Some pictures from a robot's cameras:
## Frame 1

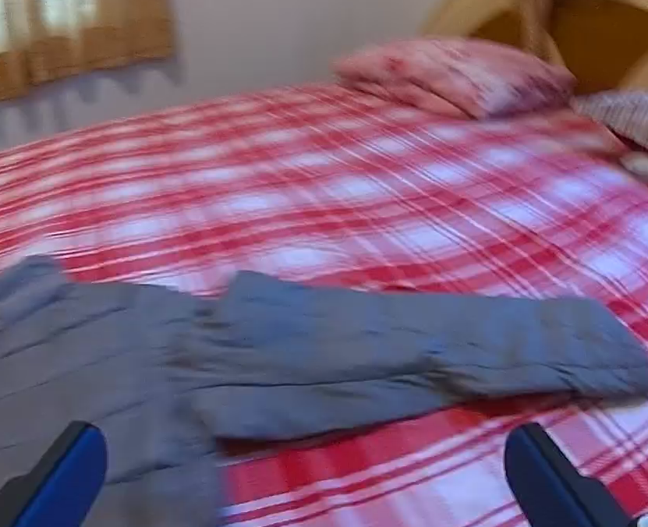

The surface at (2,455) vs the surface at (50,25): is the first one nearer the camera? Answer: Yep.
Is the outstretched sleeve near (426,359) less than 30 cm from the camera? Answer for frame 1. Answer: Nope.
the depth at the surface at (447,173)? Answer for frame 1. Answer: 75.1 cm.
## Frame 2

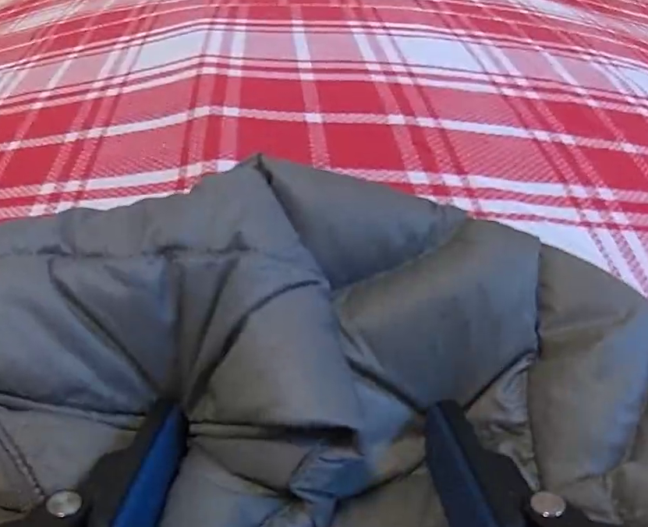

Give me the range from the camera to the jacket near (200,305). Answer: 10.4 cm.
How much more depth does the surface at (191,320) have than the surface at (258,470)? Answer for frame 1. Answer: 10.9 cm.
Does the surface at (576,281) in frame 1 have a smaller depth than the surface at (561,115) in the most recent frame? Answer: Nope.
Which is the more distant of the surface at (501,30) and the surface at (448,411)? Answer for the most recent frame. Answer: The surface at (501,30).
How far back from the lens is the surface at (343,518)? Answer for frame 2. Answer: 9.1 cm.
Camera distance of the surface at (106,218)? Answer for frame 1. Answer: 66.9 cm.
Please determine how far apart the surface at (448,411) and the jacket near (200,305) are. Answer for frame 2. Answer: 6.0 cm.
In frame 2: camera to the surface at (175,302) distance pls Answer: 10.5 cm.
